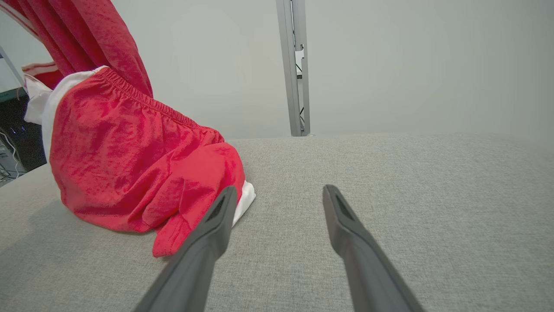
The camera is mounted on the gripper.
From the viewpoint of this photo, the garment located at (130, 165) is 233 mm away.
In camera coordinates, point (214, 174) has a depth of 226 mm.
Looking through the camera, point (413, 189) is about 244 mm away.
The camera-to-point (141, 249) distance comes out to 212 mm.
